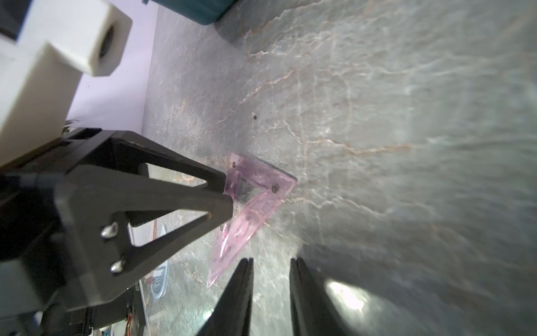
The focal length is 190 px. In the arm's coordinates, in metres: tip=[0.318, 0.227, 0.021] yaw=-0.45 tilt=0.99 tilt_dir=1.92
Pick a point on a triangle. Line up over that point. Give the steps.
Triangle: at (255, 209)
Going straight down, the gripper lands at: (290, 263)
Gap right in the picture ~ -0.031 m
Gap up in the picture ~ 0.026 m
Picture right, in the arm's axes = (cos(yaw), sin(yaw)) = (cos(-0.45), sin(-0.45)) = (0.900, -0.435)
Picture up, in the arm's axes = (-sin(yaw), cos(yaw)) = (0.435, 0.900)
Move = gap right * picture right + gap up * picture up = -0.031 * (0.900, -0.435) + 0.026 * (0.435, 0.900) = (-0.017, 0.037) m
Target = tip + move = (0.318, 0.227) + (-0.017, 0.037) = (0.301, 0.264) m
Distance to move = sqrt((-0.017)**2 + 0.037**2) = 0.041 m
Lined up before the move (within 0.02 m)? 0.041 >= 0.02, so no
